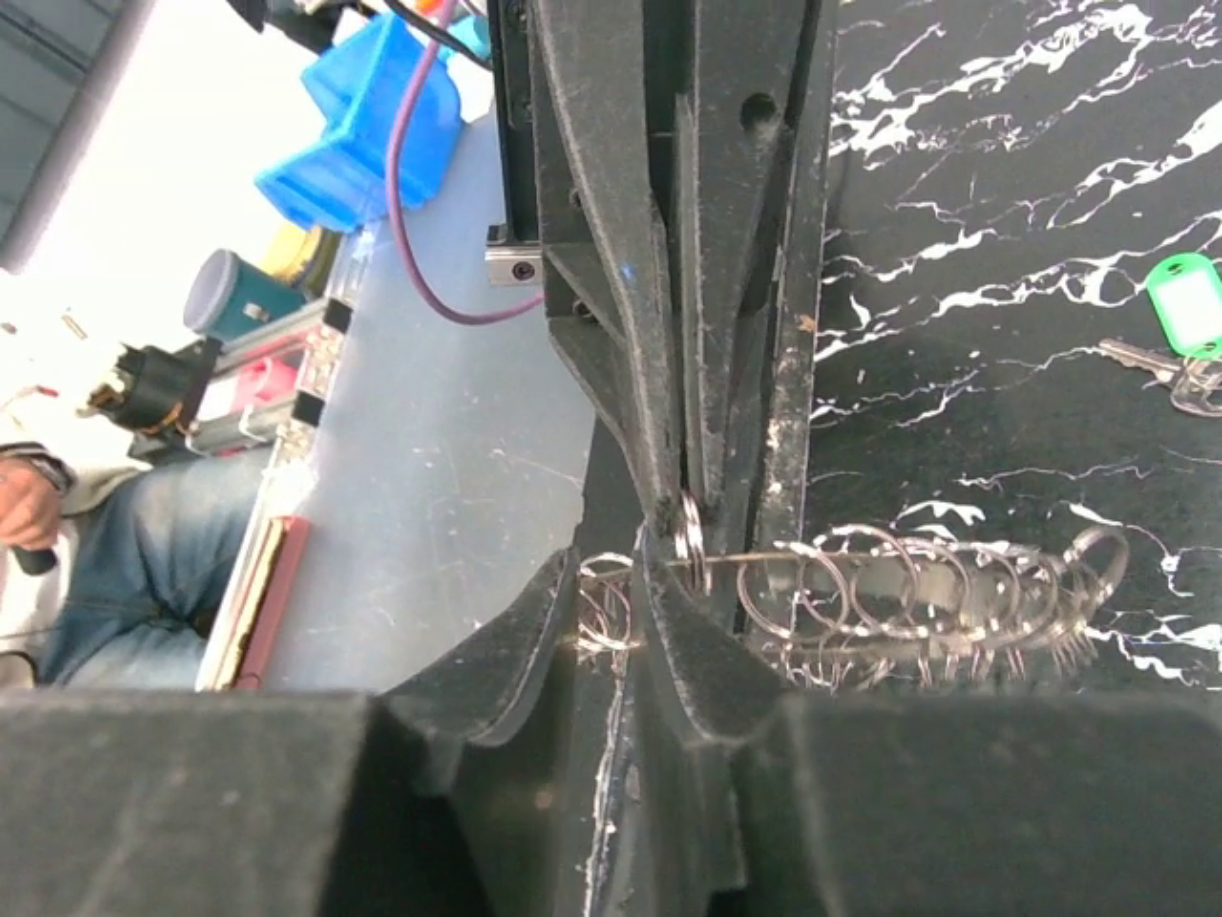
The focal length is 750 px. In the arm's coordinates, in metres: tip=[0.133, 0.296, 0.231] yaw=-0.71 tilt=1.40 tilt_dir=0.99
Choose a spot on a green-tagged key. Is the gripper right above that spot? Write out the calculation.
Green-tagged key: at (1186, 287)
Where the gripper would land: (933, 720)
Gap right in the picture ~ 0.133 m
Gap up in the picture ~ 0.150 m
Picture right, in the arm's axes = (cos(yaw), sin(yaw)) = (cos(-0.71), sin(-0.71)) = (0.758, -0.652)
Picture up, in the arm's axes = (-sin(yaw), cos(yaw)) = (0.652, 0.758)
Move = gap right * picture right + gap up * picture up = 0.133 * (0.758, -0.652) + 0.150 * (0.652, 0.758) = (0.199, 0.027) m
Target = tip + move = (0.133, 0.296) + (0.199, 0.027) = (0.332, 0.323) m
Length of the move = sqrt(0.199**2 + 0.027**2) = 0.201 m
Lined up (within 0.02 m)? 0.201 >= 0.02, so no
